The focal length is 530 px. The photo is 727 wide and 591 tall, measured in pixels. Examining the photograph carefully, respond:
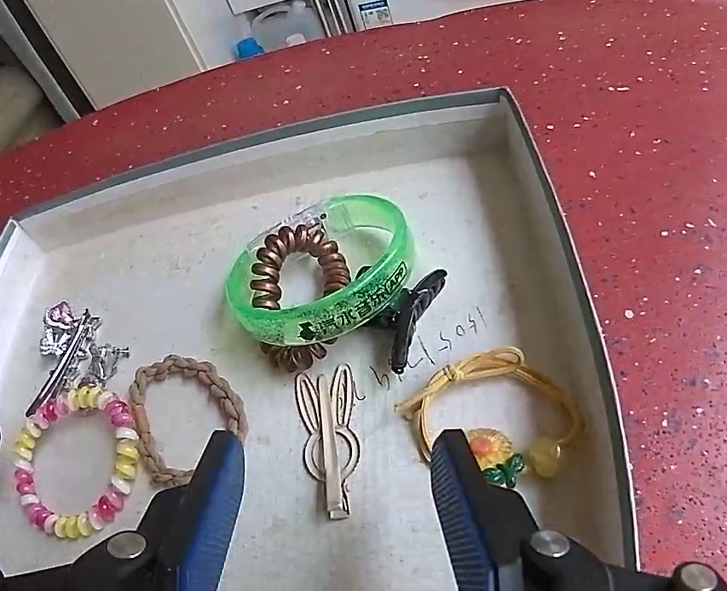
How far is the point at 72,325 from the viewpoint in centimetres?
23.3

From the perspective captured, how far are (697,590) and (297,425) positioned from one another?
0.475 ft

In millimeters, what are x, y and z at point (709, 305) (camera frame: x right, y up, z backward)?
(136, -3, -173)

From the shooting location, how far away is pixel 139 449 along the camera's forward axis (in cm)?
18.6

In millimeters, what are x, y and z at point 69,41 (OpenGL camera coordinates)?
(-551, 492, -800)

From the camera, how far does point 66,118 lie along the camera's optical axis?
96.8cm

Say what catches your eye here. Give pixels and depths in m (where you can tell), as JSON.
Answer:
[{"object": "wooden rabbit clip", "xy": [330, 446], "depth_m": 0.171}, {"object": "brown coil tie", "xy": [285, 265]}]

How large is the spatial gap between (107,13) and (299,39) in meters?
0.457

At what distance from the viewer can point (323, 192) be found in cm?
25.3

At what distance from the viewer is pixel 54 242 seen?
0.935 ft

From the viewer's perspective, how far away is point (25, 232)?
276mm

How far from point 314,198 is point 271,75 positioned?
150 millimetres

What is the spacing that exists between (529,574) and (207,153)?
231 mm

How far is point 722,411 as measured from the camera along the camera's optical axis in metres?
0.150

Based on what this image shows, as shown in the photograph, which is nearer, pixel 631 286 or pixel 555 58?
pixel 631 286

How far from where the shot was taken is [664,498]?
0.463ft

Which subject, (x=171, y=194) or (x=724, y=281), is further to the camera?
(x=171, y=194)
